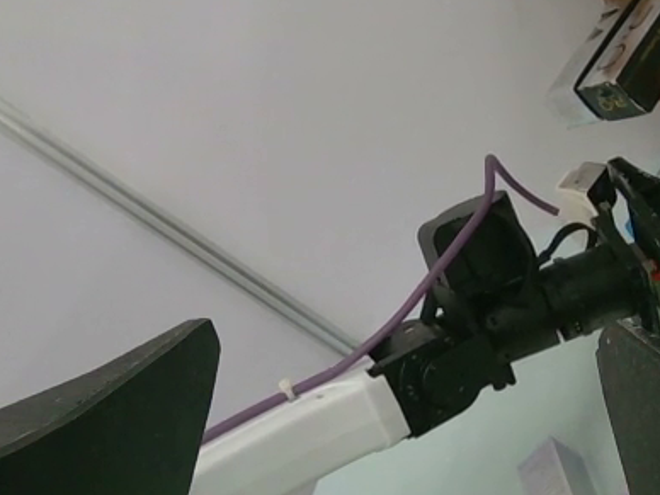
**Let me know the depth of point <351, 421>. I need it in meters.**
0.412 meters

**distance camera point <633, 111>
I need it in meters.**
0.465 meters

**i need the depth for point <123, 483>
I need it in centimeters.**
10.3 centimeters

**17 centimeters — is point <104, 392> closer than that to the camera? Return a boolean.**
true

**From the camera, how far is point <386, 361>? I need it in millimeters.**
419 millimeters

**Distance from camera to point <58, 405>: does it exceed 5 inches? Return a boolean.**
false

